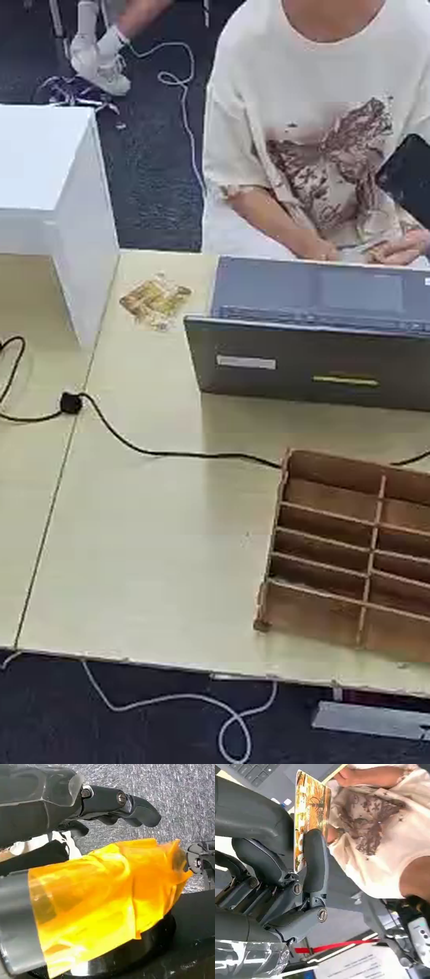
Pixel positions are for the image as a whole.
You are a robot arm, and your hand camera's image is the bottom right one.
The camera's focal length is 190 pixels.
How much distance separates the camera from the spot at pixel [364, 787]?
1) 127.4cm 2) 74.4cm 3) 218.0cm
2
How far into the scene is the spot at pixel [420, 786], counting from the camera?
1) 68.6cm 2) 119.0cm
1
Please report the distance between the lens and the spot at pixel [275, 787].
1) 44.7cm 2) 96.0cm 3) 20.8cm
1
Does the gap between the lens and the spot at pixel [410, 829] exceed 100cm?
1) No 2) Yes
1
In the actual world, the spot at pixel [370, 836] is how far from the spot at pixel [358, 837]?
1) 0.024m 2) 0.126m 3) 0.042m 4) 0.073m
3
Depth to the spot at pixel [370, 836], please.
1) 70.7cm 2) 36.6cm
1
